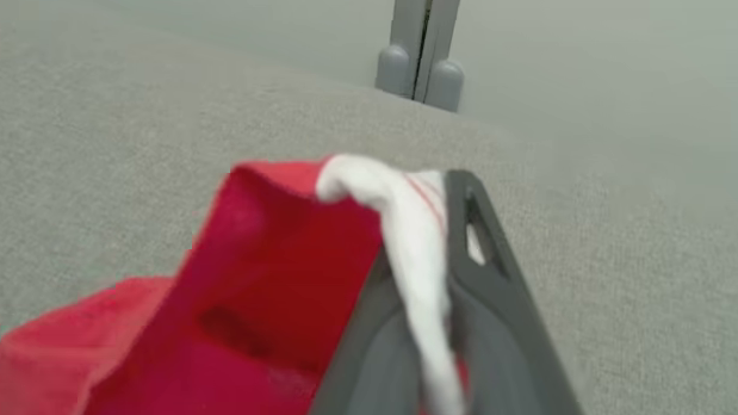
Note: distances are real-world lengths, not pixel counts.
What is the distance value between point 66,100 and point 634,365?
13.98 inches

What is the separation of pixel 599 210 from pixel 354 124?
6.57 inches

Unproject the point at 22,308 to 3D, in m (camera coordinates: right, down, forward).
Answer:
(-0.149, 0.043, 0.272)

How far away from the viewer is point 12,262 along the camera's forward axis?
28.8cm

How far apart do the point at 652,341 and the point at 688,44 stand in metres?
0.420

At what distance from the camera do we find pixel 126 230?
1.001 feet

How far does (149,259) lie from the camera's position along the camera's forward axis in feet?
0.967

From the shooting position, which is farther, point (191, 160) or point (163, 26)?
point (163, 26)

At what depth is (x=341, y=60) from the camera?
29.74 inches

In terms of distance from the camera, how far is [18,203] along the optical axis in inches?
12.28

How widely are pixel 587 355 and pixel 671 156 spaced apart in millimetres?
484

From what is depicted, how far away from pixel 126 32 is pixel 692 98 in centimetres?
56.6

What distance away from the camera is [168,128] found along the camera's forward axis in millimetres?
363

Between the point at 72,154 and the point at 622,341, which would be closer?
the point at 622,341

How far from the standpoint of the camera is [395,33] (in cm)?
70.1

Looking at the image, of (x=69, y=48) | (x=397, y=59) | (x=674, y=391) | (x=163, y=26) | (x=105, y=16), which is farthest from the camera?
(x=163, y=26)

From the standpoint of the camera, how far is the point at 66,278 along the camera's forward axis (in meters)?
0.284

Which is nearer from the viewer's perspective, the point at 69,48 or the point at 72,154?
the point at 72,154

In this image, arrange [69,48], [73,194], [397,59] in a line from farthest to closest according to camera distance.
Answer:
[397,59], [69,48], [73,194]

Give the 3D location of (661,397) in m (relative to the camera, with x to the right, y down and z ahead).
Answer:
(0.136, 0.088, 0.273)

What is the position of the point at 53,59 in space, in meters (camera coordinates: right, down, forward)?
(-0.212, -0.100, 0.406)

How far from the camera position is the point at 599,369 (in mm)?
278

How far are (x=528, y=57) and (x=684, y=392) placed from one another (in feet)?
1.529
